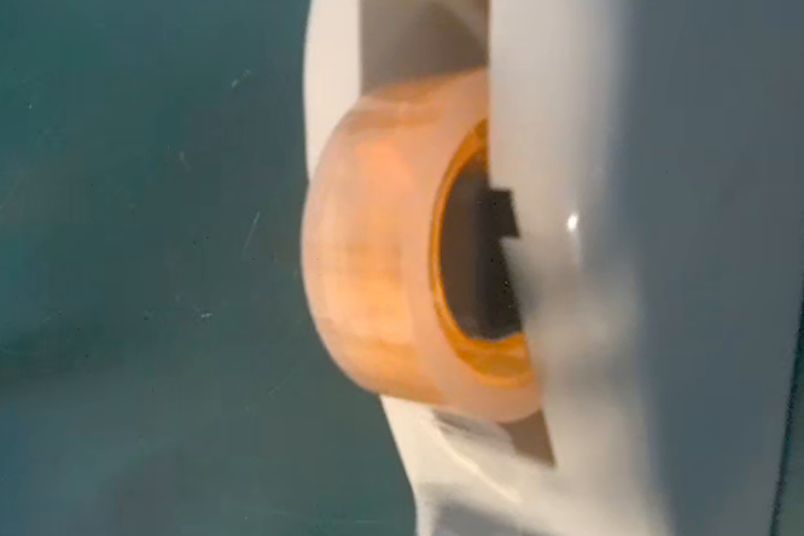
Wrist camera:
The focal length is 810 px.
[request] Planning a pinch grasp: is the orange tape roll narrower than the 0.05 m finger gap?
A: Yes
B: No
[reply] A
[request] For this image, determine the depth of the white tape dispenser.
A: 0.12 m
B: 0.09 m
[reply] B
